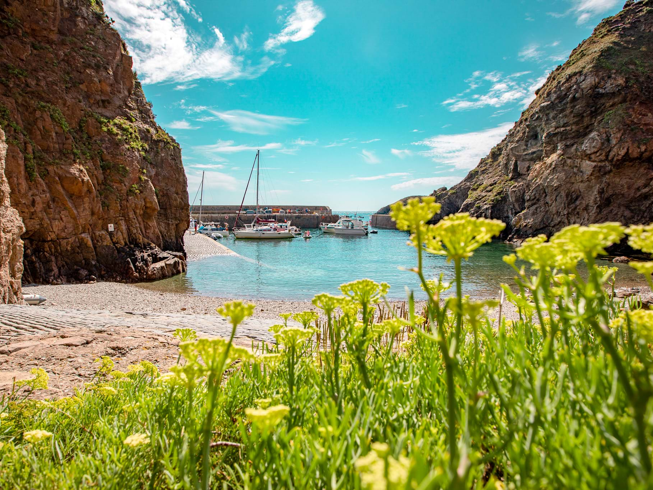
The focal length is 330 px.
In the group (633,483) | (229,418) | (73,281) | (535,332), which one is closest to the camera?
(633,483)

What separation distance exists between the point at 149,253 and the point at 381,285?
867 inches

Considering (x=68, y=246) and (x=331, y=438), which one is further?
(x=68, y=246)

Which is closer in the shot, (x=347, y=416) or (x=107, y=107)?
(x=347, y=416)

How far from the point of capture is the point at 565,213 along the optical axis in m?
36.7

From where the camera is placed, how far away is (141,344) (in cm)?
493

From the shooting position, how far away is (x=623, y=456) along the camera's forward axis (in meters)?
0.82

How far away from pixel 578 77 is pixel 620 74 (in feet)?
11.9

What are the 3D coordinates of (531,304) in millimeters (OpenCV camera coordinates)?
(964, 280, 1629)

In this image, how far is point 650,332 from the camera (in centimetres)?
113

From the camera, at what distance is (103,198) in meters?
18.3

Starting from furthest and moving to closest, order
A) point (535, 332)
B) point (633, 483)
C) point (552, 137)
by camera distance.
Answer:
point (552, 137)
point (535, 332)
point (633, 483)

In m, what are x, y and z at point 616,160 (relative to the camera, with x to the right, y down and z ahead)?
(27.48, -8.05, 33.23)

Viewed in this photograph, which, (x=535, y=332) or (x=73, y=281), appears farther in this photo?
(x=73, y=281)

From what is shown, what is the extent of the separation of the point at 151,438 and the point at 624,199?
143 feet

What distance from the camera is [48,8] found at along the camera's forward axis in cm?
1697

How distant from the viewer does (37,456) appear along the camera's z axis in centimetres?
156

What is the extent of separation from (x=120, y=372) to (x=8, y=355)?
10.3ft

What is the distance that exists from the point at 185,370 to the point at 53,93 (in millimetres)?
22520

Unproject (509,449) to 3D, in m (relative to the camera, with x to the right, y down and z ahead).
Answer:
(0.50, 0.56, 0.95)

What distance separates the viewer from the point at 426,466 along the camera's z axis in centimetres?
77

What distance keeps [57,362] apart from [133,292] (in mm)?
13337

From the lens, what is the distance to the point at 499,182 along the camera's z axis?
5089cm
